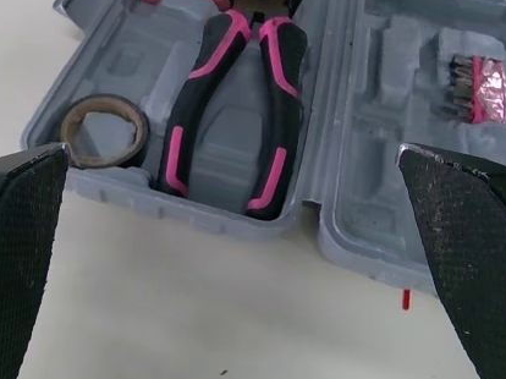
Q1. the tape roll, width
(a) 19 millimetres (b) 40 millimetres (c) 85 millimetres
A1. b

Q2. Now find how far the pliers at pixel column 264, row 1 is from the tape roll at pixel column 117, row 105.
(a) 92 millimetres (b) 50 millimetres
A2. a

